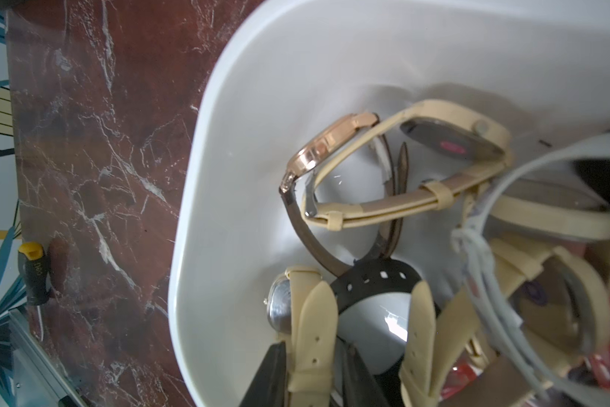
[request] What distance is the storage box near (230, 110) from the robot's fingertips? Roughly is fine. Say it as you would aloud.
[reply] nine centimetres
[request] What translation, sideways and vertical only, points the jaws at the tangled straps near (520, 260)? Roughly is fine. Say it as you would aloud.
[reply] right by seven centimetres and up by four centimetres
